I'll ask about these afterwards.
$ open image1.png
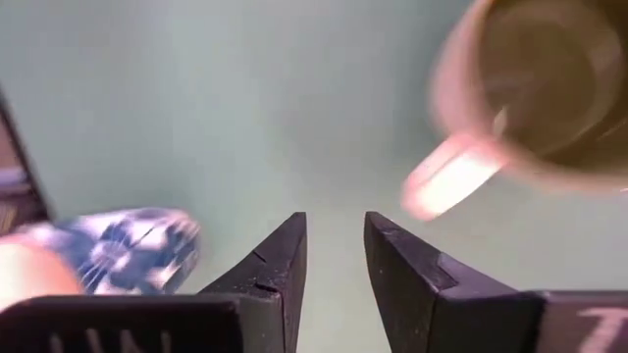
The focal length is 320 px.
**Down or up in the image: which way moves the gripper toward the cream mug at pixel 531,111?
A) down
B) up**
B)

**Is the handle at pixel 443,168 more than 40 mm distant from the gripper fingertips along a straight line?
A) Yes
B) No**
A)

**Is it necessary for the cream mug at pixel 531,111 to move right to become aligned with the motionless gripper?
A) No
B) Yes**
A)

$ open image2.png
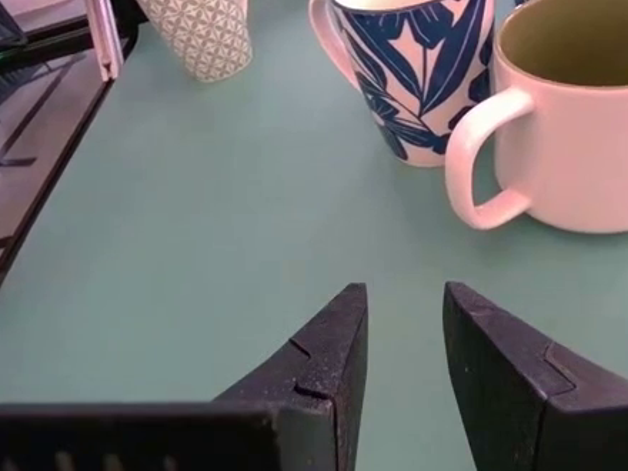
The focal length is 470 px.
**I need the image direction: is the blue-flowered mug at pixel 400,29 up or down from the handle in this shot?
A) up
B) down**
A)

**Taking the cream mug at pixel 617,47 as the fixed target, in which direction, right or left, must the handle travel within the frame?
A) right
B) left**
A)

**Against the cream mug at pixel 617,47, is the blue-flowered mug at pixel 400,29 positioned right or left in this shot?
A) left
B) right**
A)

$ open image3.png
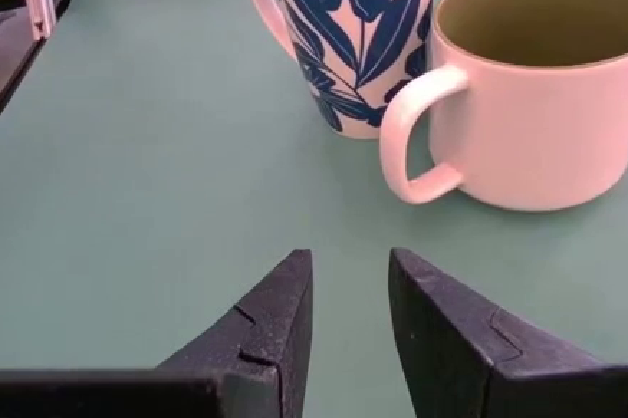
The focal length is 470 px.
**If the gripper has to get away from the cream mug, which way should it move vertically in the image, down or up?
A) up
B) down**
B)

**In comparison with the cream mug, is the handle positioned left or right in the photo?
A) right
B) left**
B)

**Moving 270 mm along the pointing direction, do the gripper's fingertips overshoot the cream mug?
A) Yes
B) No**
A)

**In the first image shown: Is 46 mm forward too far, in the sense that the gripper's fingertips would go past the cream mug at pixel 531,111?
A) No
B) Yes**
A)

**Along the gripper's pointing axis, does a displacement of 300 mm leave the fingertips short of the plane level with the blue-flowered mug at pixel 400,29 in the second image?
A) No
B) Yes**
A)

